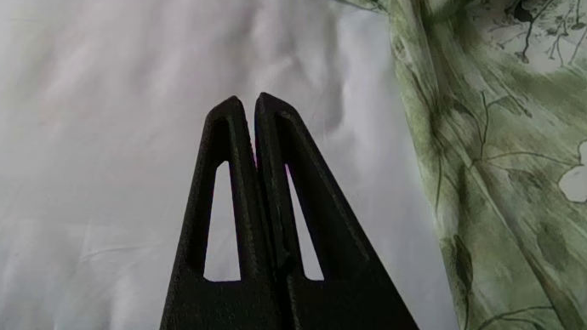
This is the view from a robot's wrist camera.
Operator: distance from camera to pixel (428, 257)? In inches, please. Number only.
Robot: 12.5
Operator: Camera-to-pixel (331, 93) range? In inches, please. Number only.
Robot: 14.5
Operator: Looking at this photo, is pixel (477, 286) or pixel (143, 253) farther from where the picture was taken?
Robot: pixel (477, 286)
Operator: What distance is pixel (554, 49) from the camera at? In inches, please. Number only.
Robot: 16.4
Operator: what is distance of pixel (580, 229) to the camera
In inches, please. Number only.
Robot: 13.2
